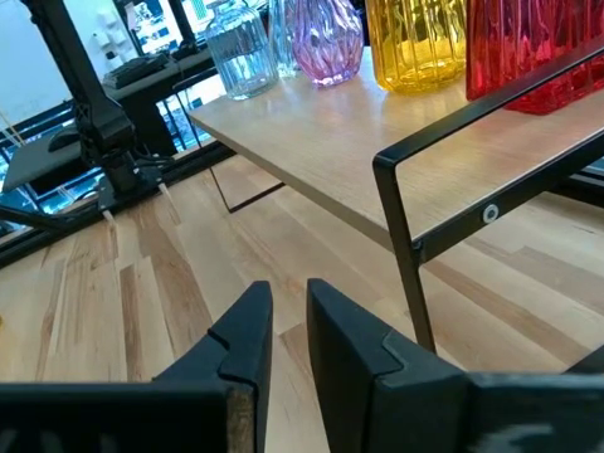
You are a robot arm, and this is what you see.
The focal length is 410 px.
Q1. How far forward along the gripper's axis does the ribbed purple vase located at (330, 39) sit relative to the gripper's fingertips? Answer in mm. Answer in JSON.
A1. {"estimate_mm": 280}

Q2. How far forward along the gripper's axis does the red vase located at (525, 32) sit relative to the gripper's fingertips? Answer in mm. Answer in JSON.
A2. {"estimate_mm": 111}

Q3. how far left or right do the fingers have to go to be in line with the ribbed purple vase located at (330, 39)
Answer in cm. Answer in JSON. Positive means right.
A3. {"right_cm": 5.7}

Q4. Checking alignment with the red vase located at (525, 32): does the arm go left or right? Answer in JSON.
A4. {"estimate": "right"}

